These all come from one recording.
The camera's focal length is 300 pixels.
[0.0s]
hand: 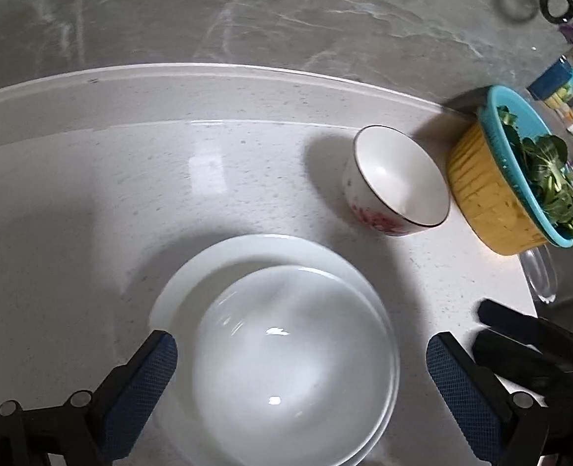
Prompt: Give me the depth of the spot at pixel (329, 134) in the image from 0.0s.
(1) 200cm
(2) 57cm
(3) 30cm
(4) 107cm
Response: (3) 30cm

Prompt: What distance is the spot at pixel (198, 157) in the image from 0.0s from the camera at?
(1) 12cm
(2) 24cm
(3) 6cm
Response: (2) 24cm

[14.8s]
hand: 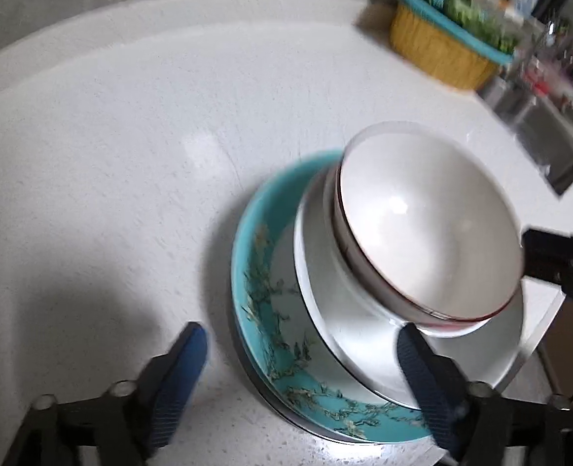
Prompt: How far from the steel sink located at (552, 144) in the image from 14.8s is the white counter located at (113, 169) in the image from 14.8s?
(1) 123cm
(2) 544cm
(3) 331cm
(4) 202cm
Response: (1) 123cm

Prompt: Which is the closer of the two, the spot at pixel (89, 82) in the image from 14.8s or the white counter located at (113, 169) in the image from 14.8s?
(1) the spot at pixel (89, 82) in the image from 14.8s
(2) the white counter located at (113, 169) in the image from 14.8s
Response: (2) the white counter located at (113, 169) in the image from 14.8s

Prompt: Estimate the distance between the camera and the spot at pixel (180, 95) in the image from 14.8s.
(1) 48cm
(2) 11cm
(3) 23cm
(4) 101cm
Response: (3) 23cm

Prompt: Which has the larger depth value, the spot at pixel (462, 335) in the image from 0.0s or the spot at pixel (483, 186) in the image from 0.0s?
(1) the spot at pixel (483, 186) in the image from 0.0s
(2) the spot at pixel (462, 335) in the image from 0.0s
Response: (1) the spot at pixel (483, 186) in the image from 0.0s

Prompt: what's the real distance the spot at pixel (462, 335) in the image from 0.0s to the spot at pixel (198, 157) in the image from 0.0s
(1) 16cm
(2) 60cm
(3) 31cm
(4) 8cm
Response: (3) 31cm

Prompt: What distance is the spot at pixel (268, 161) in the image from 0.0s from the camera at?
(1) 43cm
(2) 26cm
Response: (2) 26cm

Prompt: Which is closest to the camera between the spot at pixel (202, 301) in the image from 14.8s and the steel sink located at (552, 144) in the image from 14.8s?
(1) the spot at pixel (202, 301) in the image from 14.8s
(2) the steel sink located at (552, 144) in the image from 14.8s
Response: (1) the spot at pixel (202, 301) in the image from 14.8s

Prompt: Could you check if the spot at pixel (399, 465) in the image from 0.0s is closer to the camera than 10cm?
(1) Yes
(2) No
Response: (2) No

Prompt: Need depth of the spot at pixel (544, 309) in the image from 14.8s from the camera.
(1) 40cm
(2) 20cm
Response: (2) 20cm

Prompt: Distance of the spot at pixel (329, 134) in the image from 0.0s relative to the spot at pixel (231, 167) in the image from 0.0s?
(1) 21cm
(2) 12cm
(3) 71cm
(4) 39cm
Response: (2) 12cm

